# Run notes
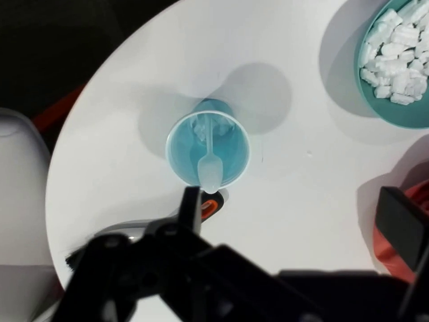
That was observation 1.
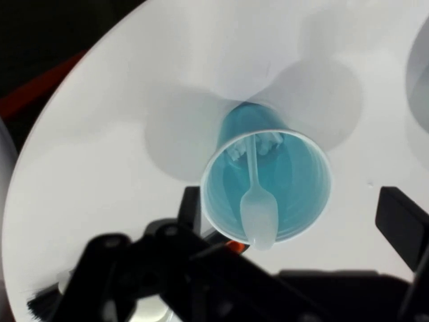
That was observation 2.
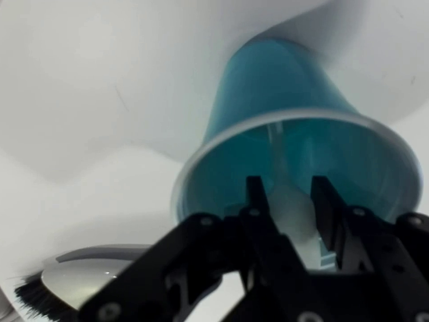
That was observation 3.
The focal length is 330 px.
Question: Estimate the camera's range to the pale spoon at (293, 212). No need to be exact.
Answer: It's roughly 16 centimeters from the lens.

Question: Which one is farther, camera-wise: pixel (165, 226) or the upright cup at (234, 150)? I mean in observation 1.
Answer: The upright cup at (234, 150) is further away.

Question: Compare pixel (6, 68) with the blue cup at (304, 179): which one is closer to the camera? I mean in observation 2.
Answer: Going with the blue cup at (304, 179).

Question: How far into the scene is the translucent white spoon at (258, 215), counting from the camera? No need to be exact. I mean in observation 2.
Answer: It's about 27 centimeters away.

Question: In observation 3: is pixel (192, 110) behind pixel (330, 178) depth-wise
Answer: yep

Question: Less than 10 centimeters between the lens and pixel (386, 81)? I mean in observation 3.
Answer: nope

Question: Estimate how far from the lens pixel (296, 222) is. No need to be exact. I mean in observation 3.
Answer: It's about 16 centimeters away.

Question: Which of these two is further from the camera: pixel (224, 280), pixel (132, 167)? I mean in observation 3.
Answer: pixel (224, 280)

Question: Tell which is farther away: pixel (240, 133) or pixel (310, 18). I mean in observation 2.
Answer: Pixel (310, 18) is deeper.

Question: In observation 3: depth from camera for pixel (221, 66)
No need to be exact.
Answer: It's 23 centimeters away.

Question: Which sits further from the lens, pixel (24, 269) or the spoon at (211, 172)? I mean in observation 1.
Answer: That's pixel (24, 269).

